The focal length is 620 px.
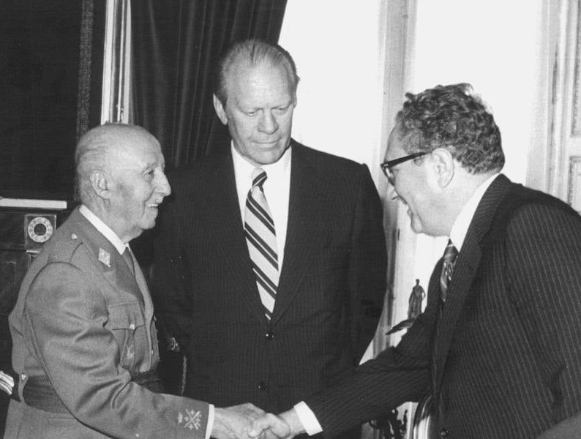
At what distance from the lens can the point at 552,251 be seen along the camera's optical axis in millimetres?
1479

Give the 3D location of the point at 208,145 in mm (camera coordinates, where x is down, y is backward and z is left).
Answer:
(-423, -3544, 469)

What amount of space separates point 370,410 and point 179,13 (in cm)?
243

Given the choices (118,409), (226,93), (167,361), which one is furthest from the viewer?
(167,361)

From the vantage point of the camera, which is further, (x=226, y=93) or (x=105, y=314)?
(x=226, y=93)

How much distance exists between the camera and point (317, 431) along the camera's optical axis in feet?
7.37

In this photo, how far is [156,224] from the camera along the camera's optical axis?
2.66 m

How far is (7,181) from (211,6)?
58.5 inches

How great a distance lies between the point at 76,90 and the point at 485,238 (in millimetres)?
2616

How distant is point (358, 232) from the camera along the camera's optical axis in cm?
262

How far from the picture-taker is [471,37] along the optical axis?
401cm

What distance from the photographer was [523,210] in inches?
61.5

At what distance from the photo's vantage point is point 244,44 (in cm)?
249

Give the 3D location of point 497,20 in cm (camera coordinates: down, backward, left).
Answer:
(-128, -403, -132)

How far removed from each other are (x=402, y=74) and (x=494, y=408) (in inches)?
109

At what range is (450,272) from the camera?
190cm

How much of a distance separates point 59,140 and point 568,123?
119 inches

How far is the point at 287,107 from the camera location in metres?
2.51

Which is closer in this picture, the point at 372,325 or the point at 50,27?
the point at 372,325

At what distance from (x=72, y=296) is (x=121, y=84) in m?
2.17

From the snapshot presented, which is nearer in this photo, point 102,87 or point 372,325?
point 372,325

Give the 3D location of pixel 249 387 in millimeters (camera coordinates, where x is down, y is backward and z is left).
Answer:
(659, -2429, 159)

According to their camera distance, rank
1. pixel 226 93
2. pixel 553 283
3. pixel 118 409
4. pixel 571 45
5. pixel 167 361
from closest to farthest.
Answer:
pixel 553 283
pixel 118 409
pixel 226 93
pixel 167 361
pixel 571 45
